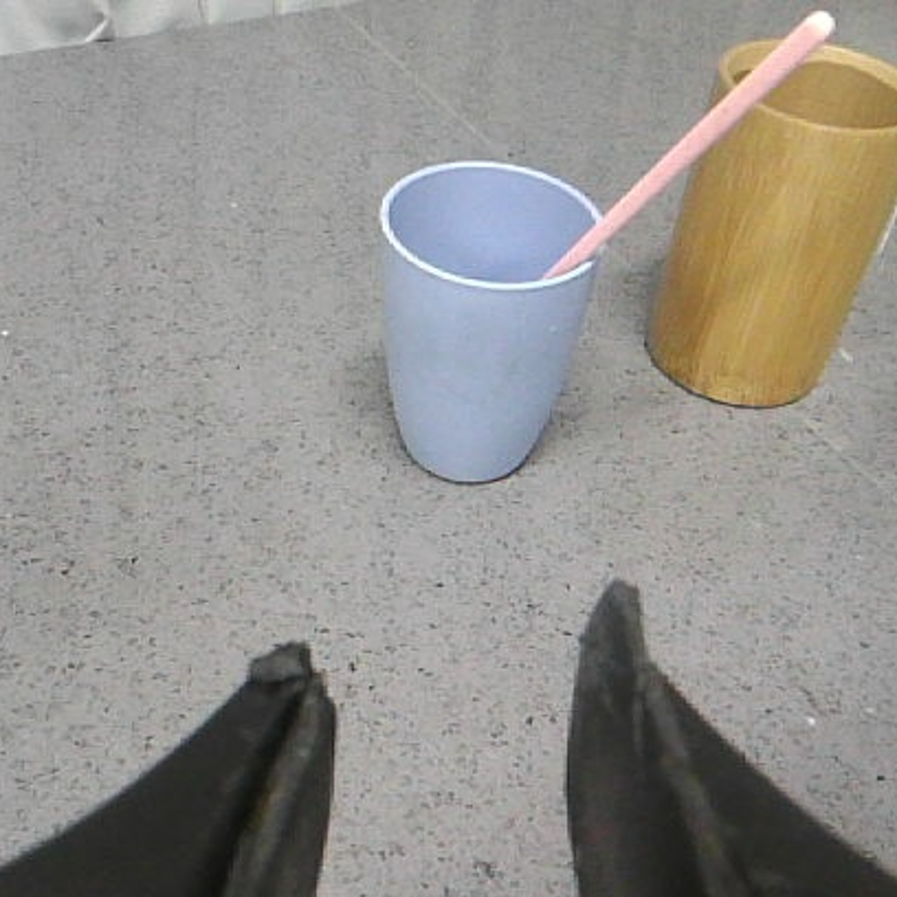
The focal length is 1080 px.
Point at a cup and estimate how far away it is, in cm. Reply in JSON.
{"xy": [480, 330], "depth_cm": 35.8}
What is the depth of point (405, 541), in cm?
40.6
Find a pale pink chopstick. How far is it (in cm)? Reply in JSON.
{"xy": [607, 225], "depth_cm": 34.5}
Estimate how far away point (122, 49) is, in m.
0.660
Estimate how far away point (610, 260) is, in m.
0.551
